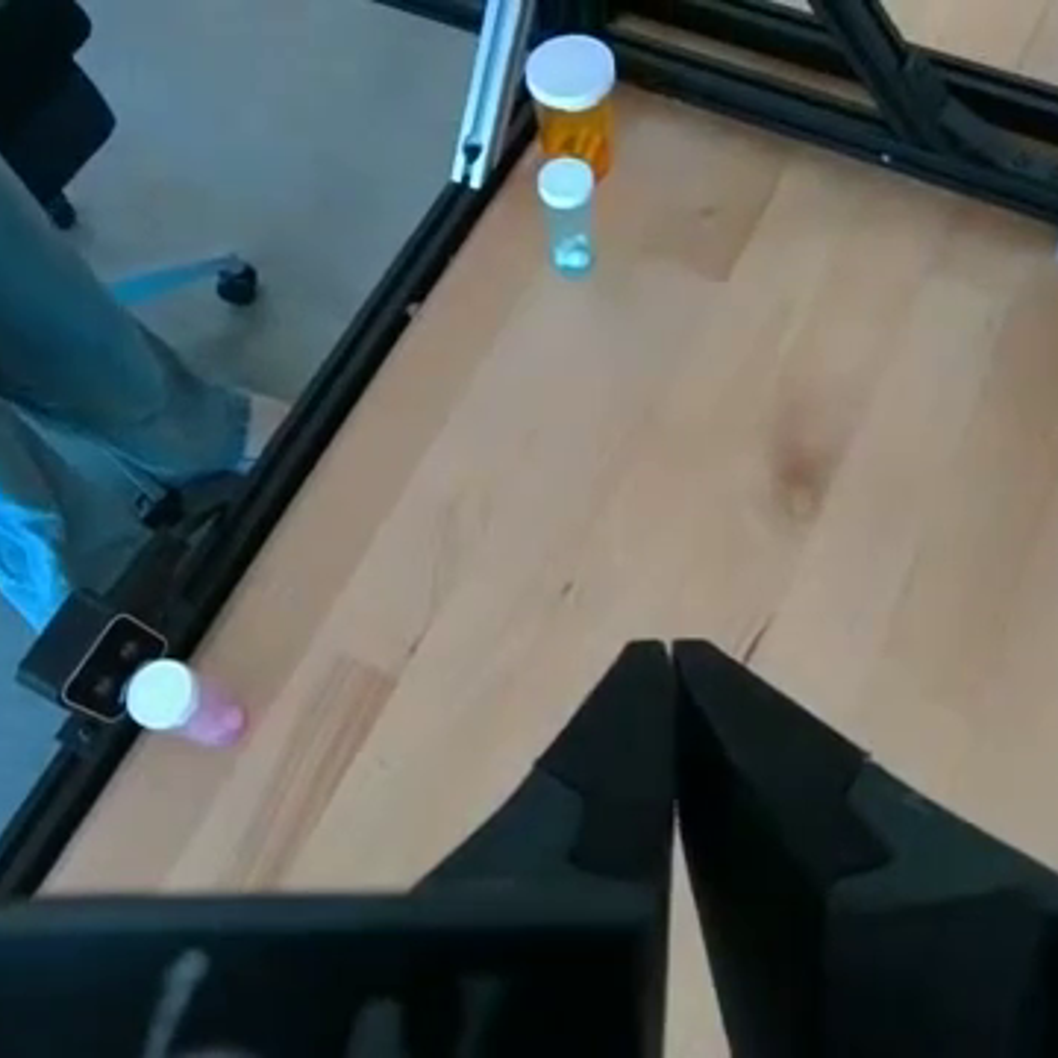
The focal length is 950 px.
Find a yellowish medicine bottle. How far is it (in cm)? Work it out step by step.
Pixel: (574, 63)
Opposite edges: (536, 107), (609, 107)
Size in pixels = 609 - 536 = 73 px
True size ≈ 3.8 cm
Depth = focal length · true size / size in pixels = 950 · 3.8 / 73 = 49.5 cm
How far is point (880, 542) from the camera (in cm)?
44.8
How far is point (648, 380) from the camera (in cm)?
49.2
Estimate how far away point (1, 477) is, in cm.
94.3
